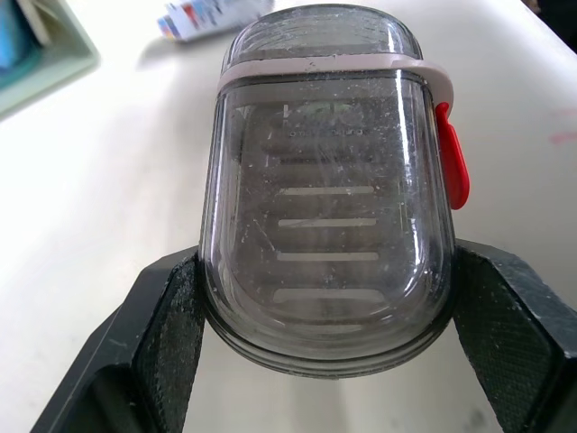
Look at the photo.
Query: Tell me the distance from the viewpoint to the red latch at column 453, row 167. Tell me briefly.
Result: It's about 0.097 m away.
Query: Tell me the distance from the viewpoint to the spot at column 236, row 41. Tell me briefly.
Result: It's about 0.111 m away.
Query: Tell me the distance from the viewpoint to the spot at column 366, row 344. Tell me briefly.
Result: It's about 0.077 m away.
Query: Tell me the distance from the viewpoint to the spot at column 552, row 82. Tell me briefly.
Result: It's about 0.209 m away.
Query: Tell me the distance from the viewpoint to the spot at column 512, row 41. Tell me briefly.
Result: It's about 0.242 m away.
